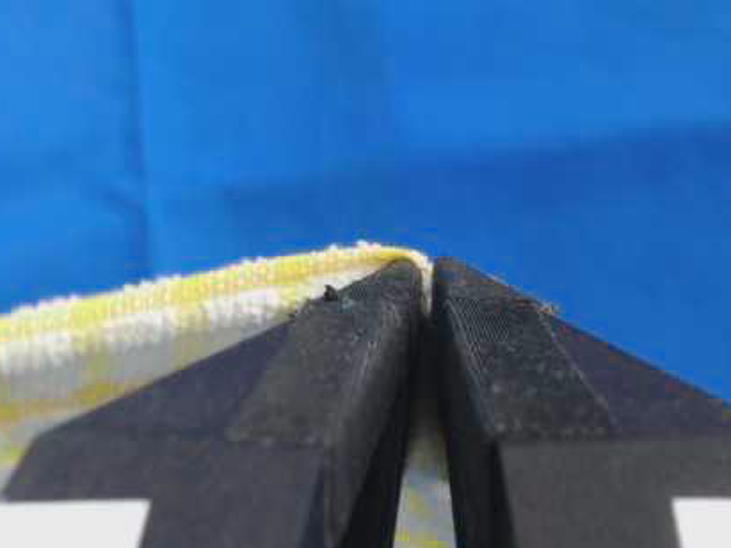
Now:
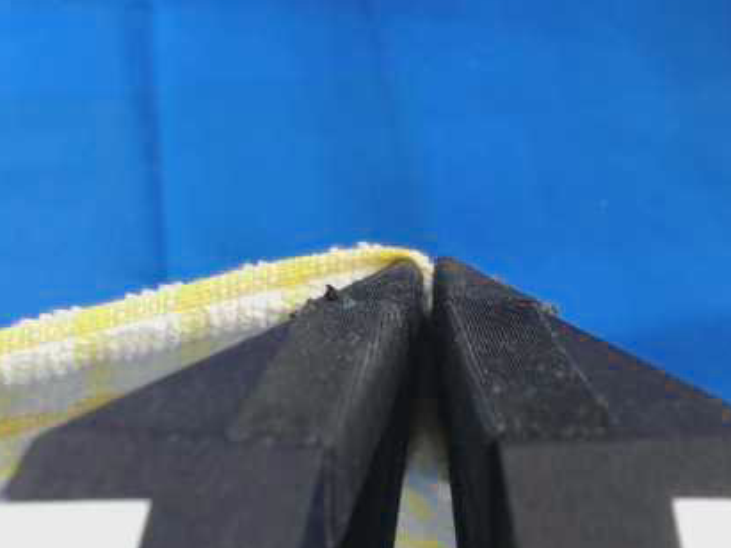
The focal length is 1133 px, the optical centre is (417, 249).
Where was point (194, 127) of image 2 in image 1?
out of view
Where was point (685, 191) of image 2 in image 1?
[611, 21]
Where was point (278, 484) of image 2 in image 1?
on the gripper
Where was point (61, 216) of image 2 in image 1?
[38, 37]
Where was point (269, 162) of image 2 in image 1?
out of view
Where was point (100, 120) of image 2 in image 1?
out of view
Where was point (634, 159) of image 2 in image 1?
out of view
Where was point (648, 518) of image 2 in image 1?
on the gripper
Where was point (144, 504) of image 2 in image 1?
on the gripper
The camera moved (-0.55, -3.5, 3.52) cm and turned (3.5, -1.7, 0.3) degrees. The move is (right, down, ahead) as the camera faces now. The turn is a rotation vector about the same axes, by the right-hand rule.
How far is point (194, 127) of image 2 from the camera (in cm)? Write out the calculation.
Match in image 1: out of view, so can't triangulate
Depth by eye: about 35.1 cm
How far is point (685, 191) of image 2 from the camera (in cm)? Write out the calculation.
Match in image 1: (611, 21)
Lens distortion: small
Without the rotation = (611, 21) rotated by (-3.5, 1.7, -0.3) degrees = (643, 90)
Shift in y = 90 - 191 = -101 px
Pixels from centre = 90 - 249 = -159 px
Depth = (focal length * move down - pixels from centre * move ahead) / shift = (1133 * (-3.5) - (-159) * 3.52) / (-101) = (-3965.5 - (-559.68)) / (-101) = -3405.82 / (-101) = 33.7 cm
